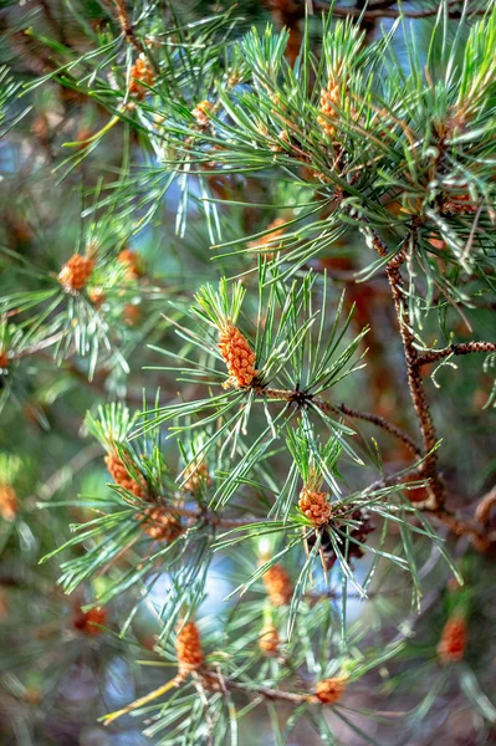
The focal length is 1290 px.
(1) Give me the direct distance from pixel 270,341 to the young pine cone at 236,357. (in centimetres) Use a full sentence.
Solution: The Euclidean distance from pixel 270,341 to the young pine cone at 236,357 measures 1.9cm.
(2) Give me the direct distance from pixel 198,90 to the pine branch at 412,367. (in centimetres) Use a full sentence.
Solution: The Euclidean distance from pixel 198,90 to the pine branch at 412,367 measures 18.5cm.
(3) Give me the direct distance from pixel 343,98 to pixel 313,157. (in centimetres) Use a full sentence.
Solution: The Euclidean distance from pixel 343,98 to pixel 313,157 measures 2.5cm.
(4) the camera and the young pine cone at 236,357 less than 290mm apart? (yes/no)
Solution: no
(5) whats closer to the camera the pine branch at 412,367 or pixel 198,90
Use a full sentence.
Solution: When the pine branch at 412,367 and pixel 198,90 are compared by distance to the camera, the closer is the pine branch at 412,367.
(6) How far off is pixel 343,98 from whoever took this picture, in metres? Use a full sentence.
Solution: In this image, the depth of pixel 343,98 is roughly 0.501m.
